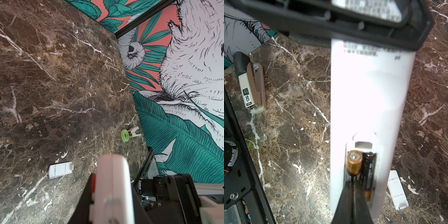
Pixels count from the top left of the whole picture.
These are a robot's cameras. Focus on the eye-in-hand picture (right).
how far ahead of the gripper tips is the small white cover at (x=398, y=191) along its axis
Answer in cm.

8.8 cm or so.

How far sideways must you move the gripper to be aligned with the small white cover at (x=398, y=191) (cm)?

9.1 cm to the right, approximately.

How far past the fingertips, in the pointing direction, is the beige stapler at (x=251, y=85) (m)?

The beige stapler at (x=251, y=85): 0.254 m.

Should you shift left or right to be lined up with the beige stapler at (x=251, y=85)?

Pretty sure it's left.

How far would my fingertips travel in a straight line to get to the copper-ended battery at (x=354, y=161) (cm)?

Approximately 2.5 cm.

